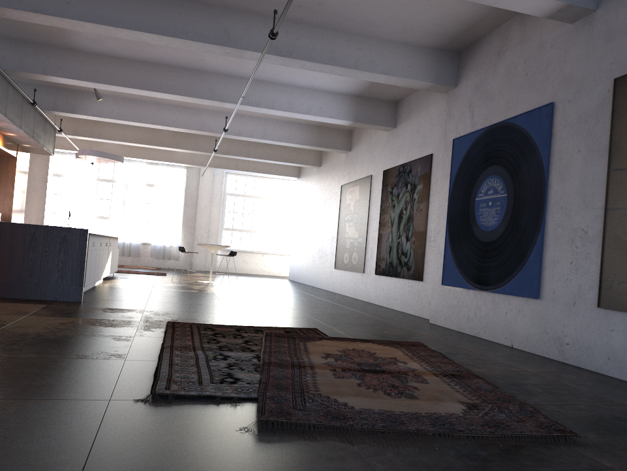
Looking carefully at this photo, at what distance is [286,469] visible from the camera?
224 centimetres

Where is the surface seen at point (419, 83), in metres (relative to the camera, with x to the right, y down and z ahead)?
(1.55, -2.20, 8.41)

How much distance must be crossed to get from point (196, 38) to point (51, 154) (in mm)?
7621

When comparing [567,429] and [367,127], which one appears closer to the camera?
[567,429]

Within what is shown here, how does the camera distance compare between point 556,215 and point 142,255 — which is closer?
point 556,215

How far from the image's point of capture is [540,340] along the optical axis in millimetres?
5969

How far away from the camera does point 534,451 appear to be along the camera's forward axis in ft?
8.78

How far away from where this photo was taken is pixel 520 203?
21.5 ft

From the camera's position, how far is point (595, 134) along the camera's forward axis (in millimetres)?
5468

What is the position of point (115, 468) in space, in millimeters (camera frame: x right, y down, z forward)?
(-727, 855, 2130)

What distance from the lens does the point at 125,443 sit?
7.91 feet

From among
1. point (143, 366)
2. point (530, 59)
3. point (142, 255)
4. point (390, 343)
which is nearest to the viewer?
point (143, 366)

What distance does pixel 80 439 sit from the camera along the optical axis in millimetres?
2412

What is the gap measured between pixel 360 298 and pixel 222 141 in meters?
6.56

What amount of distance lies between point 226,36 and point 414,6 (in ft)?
8.00

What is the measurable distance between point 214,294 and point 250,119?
4.69 m

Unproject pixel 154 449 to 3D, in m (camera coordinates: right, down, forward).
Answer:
(-0.64, 0.87, 2.36)

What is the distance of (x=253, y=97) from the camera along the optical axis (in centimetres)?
1061

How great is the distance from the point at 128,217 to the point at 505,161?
16.6m

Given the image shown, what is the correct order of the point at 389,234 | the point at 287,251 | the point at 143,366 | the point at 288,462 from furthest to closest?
the point at 287,251 → the point at 389,234 → the point at 143,366 → the point at 288,462

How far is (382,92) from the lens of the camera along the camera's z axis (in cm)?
1070

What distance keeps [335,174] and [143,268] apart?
7708 millimetres

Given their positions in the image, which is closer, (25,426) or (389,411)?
(25,426)
